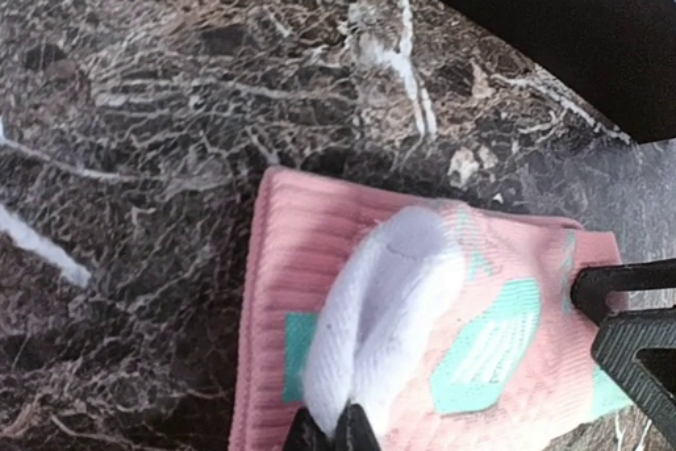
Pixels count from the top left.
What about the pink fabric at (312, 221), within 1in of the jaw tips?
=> no
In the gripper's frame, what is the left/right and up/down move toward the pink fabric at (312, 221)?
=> left: 0.2in / up: 1.3in
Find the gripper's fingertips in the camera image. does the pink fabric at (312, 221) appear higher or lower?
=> higher
